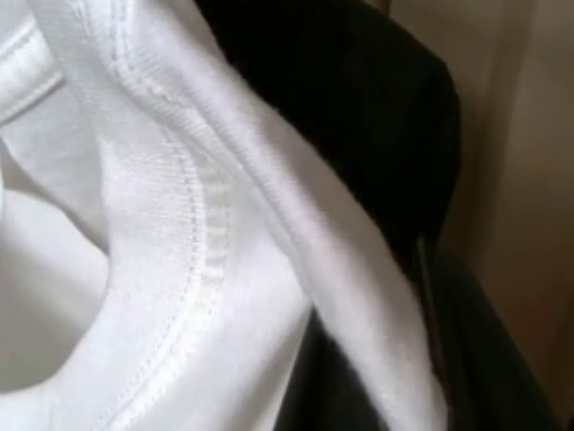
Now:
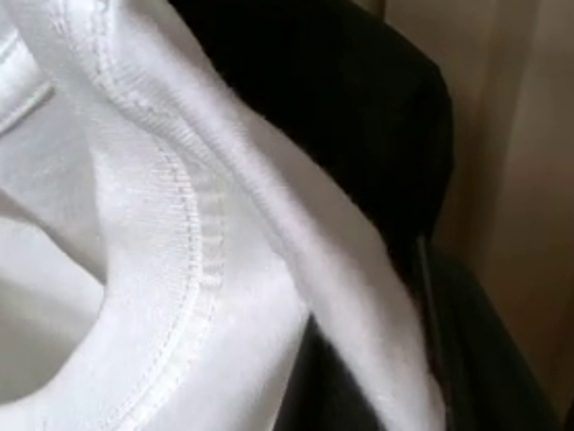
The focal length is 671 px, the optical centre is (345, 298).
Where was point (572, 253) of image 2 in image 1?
out of view
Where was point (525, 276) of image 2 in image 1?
[529, 273]
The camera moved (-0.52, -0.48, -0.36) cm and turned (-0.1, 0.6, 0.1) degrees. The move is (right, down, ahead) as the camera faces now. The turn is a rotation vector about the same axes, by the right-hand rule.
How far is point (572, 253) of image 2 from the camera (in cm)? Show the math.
In image 1: out of view, so can't triangulate
Estimated depth ≈ 81.8 cm
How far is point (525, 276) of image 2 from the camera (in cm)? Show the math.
In image 1: (529, 273)
Lens distortion: small
With the camera's turn undone = (529, 273) rotated by (0.1, -0.6, -0.1) degrees = (521, 272)
Disparity in x = 521 − 525 = -4 px, too small to triangulate
Estimated depth ≈ 88.4 cm
